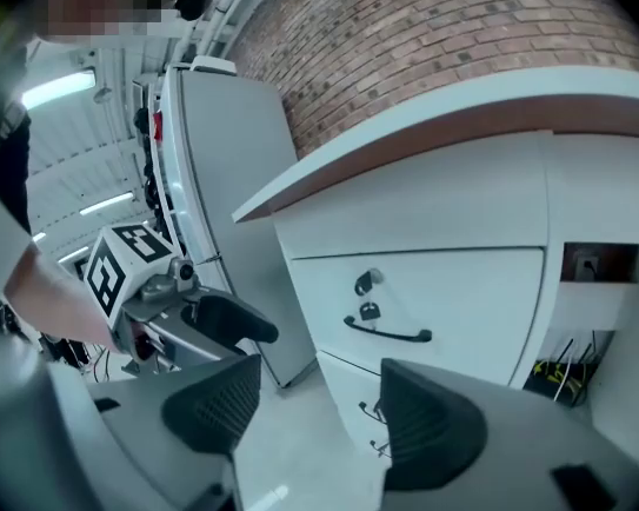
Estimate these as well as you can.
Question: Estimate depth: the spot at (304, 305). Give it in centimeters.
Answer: About 30 cm from the camera.

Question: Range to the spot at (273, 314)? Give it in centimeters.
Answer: Somewhere near 71 cm.

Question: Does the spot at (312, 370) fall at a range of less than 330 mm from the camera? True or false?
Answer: False

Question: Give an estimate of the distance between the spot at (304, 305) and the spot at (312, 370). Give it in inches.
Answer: That's roughly 28 in.

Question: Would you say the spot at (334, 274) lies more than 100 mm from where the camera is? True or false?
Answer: True

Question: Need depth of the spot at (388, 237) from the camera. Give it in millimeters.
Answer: Estimated at 151 mm.

